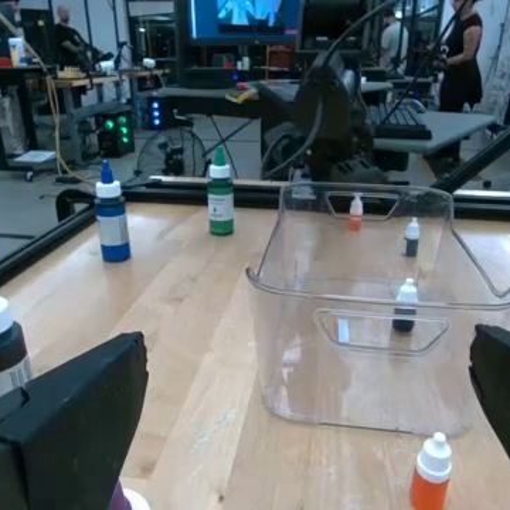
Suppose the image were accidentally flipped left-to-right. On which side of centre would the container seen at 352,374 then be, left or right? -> Left.
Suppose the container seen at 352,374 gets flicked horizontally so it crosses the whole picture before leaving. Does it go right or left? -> Left.
